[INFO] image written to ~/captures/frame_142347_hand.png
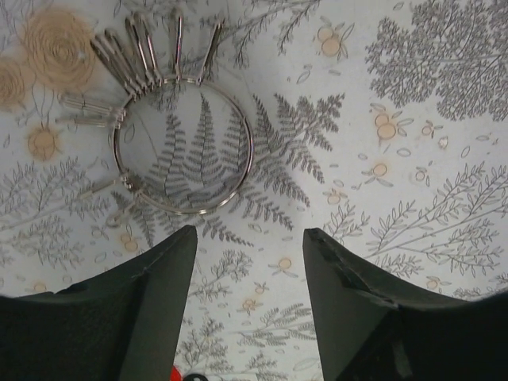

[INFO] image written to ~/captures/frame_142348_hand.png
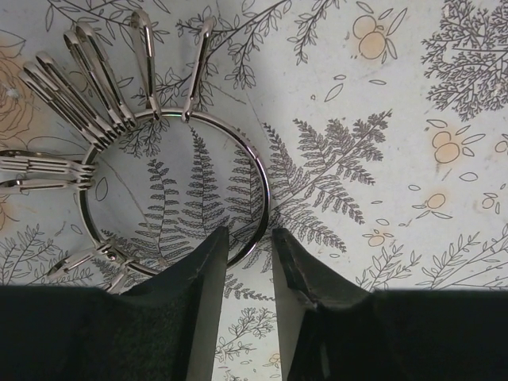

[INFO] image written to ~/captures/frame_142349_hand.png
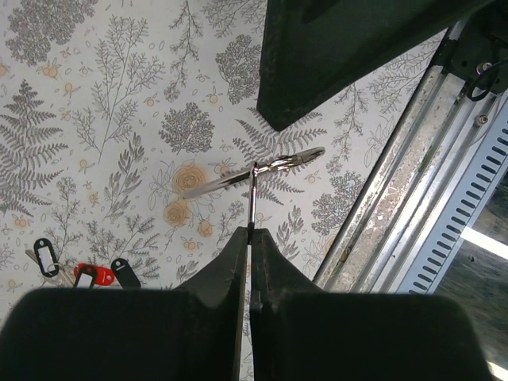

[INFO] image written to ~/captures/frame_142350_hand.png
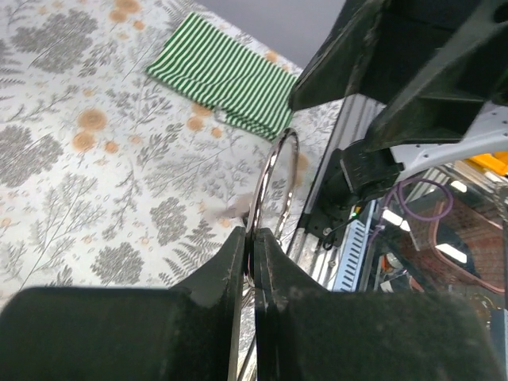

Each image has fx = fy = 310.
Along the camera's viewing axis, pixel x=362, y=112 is 705 mm out.
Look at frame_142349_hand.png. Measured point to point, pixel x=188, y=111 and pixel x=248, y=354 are 301 mm apart.
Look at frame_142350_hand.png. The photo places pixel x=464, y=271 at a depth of 623 mm.
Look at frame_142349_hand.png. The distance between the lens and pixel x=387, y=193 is 353 mm.
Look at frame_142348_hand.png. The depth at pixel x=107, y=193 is 139 mm.
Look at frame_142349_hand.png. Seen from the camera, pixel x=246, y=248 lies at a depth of 112 mm.
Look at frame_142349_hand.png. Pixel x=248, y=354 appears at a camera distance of 95 mm.
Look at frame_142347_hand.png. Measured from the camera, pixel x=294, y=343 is 234 mm away.
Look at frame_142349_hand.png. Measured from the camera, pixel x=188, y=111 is 349 mm away.
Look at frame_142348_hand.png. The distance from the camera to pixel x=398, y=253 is 159 mm.
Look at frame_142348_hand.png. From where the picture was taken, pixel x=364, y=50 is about 118 mm away.
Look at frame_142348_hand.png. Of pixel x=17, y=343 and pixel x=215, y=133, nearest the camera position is pixel x=17, y=343.
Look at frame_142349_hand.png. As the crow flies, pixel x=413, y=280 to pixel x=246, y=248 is 324 mm.
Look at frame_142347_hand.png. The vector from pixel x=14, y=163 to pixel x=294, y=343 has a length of 229 mm.
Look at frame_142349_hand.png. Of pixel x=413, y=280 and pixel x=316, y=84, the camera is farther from pixel x=413, y=280.
